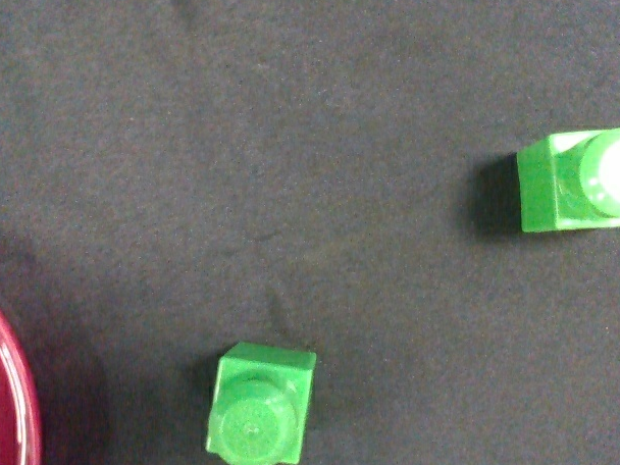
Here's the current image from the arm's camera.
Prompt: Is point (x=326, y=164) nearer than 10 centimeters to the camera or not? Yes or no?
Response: no

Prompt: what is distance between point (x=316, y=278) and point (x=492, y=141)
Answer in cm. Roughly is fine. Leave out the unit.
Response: 9

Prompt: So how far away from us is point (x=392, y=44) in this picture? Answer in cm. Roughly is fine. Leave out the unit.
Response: 24

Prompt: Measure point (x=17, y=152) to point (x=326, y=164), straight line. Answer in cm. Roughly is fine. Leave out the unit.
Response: 12

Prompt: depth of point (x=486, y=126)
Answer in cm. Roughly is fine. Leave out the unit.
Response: 24

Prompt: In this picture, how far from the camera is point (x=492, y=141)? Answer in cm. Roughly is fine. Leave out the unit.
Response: 24

